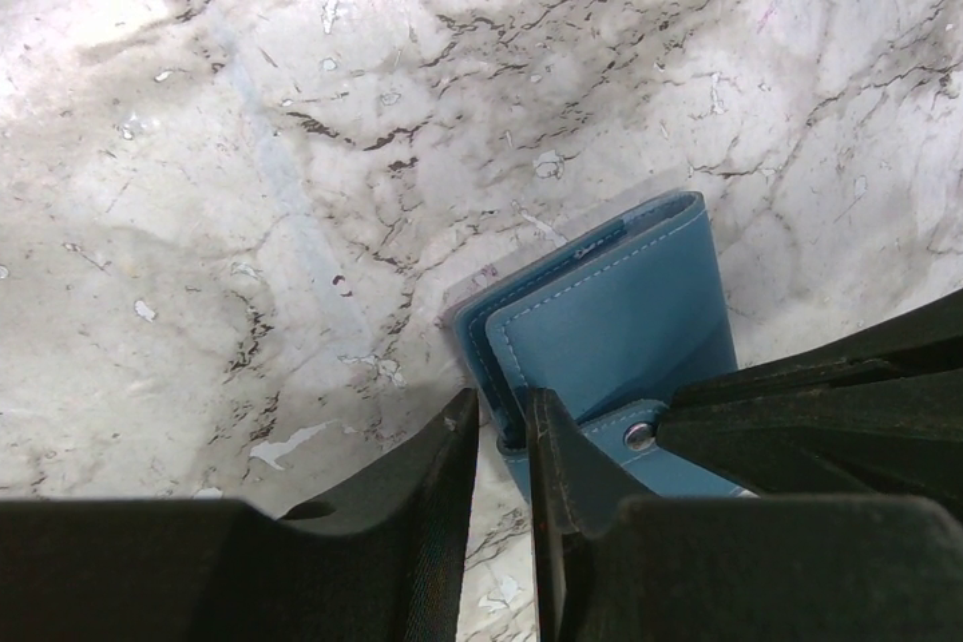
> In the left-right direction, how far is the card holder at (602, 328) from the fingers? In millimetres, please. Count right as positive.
26
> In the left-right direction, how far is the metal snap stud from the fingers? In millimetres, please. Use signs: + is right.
38
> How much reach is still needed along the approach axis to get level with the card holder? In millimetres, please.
17
